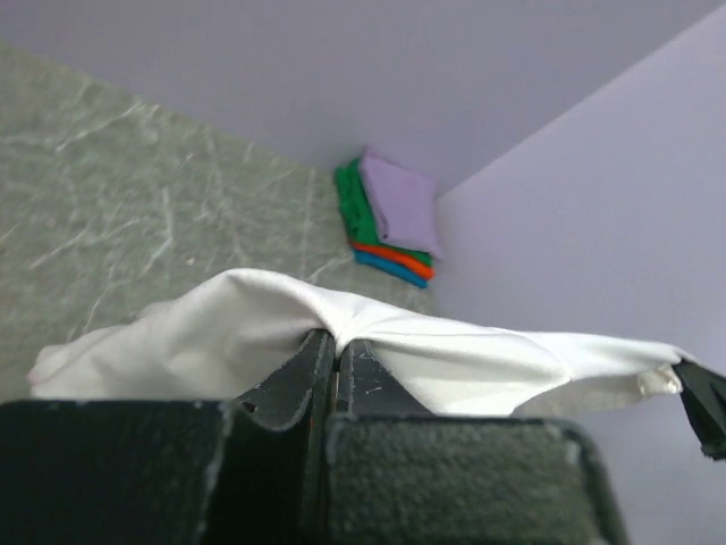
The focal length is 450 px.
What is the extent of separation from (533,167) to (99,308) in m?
0.87

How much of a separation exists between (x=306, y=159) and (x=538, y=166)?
50.2cm

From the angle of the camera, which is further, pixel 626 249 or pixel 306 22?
pixel 626 249

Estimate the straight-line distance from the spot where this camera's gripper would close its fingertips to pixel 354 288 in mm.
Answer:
727

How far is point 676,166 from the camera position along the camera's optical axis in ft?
2.54

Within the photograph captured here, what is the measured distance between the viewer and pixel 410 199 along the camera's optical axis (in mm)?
991

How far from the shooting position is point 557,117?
3.126 ft

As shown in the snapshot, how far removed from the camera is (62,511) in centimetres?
2.9

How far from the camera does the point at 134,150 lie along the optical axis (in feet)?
2.19

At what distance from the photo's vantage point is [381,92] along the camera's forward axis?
808 millimetres

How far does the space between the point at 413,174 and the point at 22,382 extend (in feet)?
2.69

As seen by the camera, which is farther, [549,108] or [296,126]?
[549,108]

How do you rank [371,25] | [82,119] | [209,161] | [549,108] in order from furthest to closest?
1. [549,108]
2. [209,161]
3. [371,25]
4. [82,119]

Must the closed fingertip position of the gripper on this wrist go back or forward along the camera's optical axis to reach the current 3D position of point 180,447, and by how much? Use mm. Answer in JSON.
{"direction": "back", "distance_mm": 118}

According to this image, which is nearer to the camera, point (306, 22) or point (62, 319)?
point (62, 319)

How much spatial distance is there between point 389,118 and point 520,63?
0.26 meters

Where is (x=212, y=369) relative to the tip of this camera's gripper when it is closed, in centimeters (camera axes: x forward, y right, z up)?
(2.4, -5.2, -1.9)

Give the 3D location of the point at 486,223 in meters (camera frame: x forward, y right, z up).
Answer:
(1.039, 0.292, 0.122)

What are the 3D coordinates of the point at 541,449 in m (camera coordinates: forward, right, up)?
(0.032, 0.013, -0.013)

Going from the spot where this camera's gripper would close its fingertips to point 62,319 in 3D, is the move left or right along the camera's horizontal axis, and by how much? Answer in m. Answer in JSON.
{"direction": "left", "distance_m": 0.337}

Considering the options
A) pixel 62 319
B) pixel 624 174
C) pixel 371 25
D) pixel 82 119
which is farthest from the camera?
pixel 624 174

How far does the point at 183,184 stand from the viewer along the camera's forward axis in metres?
0.70

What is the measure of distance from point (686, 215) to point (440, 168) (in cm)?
49.4

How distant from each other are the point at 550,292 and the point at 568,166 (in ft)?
0.87

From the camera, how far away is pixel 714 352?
0.69 metres

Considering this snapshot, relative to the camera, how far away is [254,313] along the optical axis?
15.4cm

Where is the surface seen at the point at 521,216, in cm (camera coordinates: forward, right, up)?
(97.6, 35.2, 13.0)
